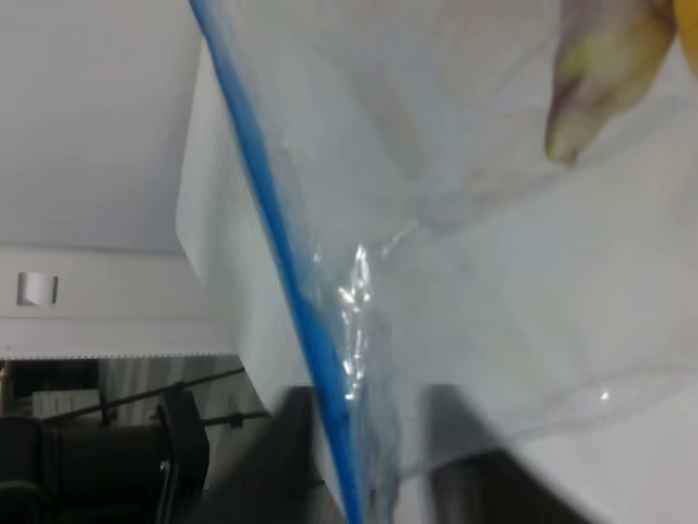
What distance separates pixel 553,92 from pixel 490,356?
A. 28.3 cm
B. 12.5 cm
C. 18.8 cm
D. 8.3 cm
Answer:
B. 12.5 cm
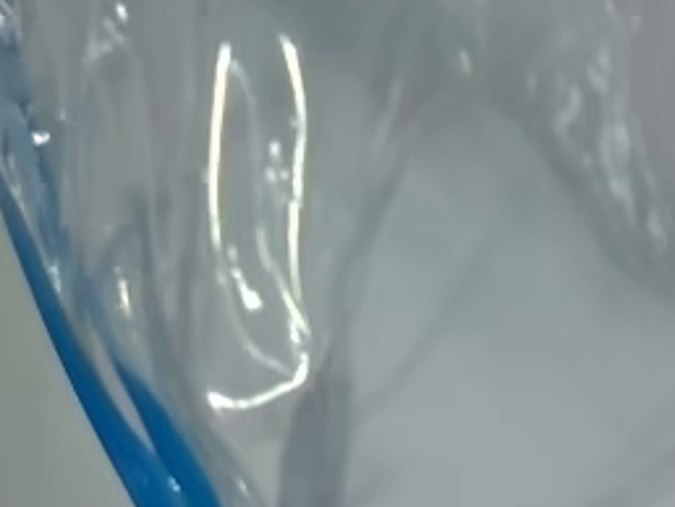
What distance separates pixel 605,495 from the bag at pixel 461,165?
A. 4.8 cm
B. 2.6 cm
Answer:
A. 4.8 cm
